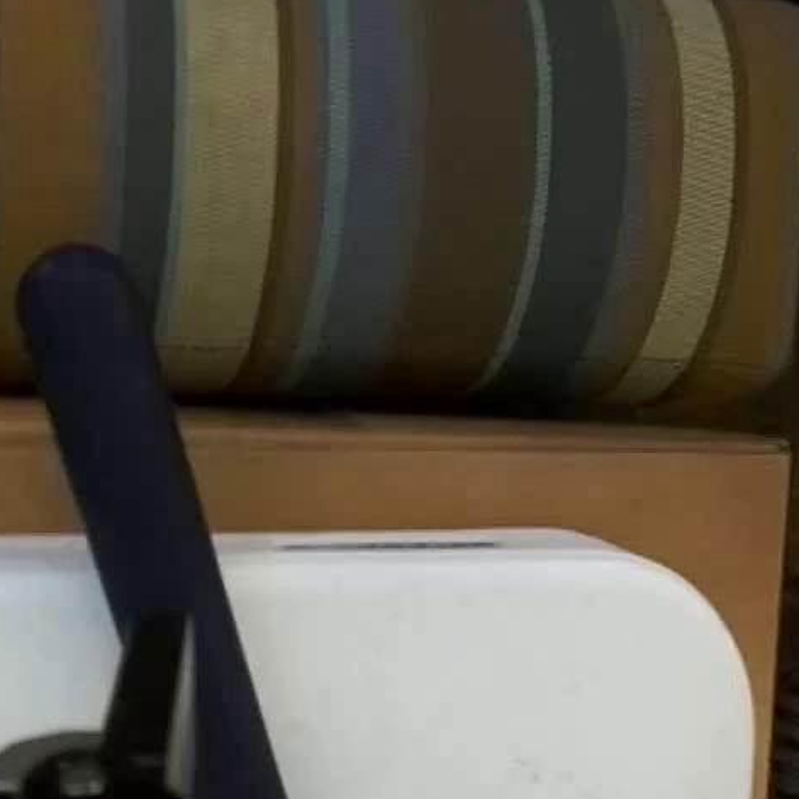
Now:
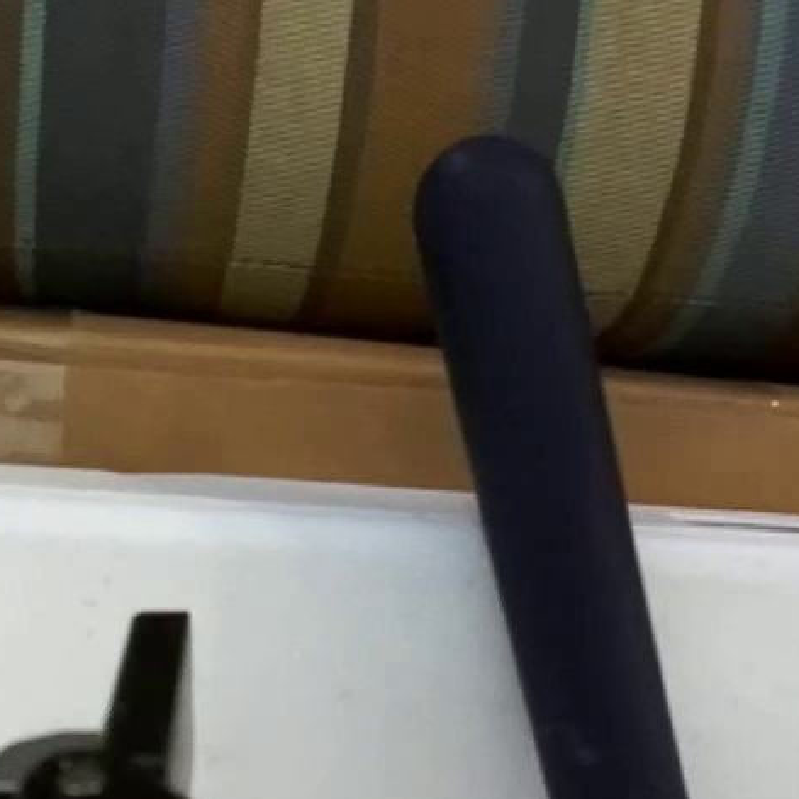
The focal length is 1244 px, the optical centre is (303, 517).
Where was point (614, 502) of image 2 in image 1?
[201, 539]
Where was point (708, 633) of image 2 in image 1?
[303, 638]
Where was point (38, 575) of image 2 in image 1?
out of view
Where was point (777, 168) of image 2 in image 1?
[355, 240]
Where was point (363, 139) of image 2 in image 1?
out of view
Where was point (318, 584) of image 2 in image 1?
out of view
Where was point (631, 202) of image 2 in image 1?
[236, 273]
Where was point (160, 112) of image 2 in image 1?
out of view
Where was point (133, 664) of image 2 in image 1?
on the gripper
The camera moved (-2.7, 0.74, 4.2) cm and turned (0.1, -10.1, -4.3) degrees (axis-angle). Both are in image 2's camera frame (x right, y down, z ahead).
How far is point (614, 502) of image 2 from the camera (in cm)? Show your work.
In image 1: (201, 539)
Lens distortion: small
Corrected for the turn = (201, 539) rotated by (-0.1, 10.1, 4.3) degrees = (419, 542)
Disparity in x = 419 − 614 = -195 px
Pixels from centre = 419 − 303 = 116 px
Depth = (focal length × move right − pixels from centre × move ahead) ÷ disparity = (1244 × (-2.7) − 116 × 4.2) ÷ (-195) = (-3358.8 − 487.2) ÷ (-195) = -3846 ÷ (-195) = 19.7 cm
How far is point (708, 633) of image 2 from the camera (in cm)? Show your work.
In image 1: (303, 638)
Lens distortion: small
Corrected for the turn = (303, 638) rotated by (-0.1, 10.1, 4.3) degrees = (515, 650)
Disparity in x = 515 − 708 = -193 px
Pixels from centre = 515 − 303 = 212 px
Depth = (focal length × move right − pixels from centre × move ahead) ÷ disparity = (1244 × (-2.7) − 212 × 4.2) ÷ (-193) = (-3358.8 − 890.4) ÷ (-193) = -4249.2 ÷ (-193) = 22.0 cm
